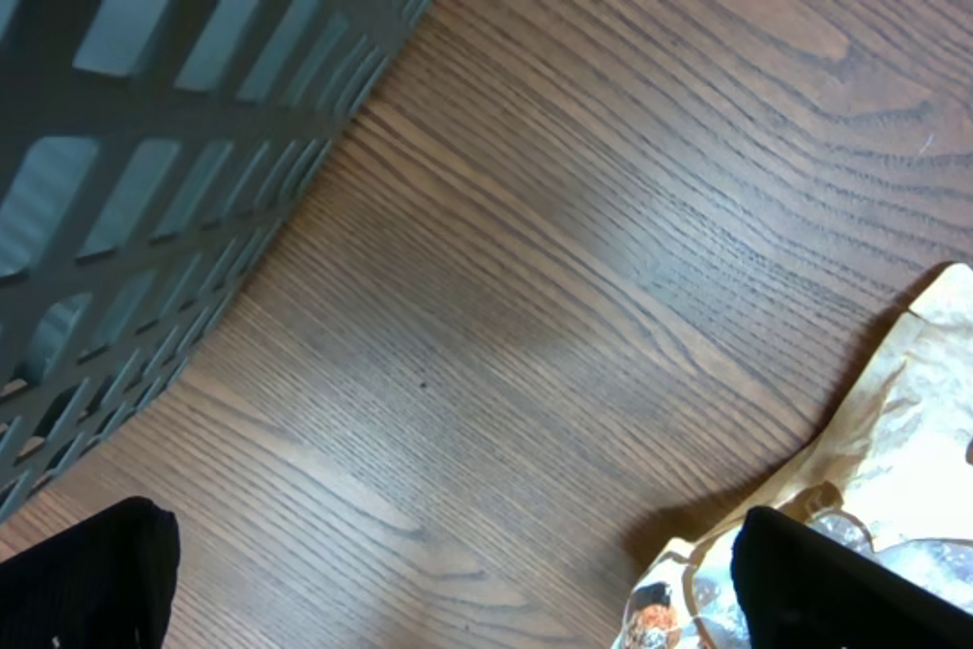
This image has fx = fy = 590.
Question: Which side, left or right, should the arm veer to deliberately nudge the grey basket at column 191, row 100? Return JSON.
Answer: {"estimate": "left"}

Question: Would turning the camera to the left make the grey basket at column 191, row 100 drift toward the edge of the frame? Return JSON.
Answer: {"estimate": "no"}

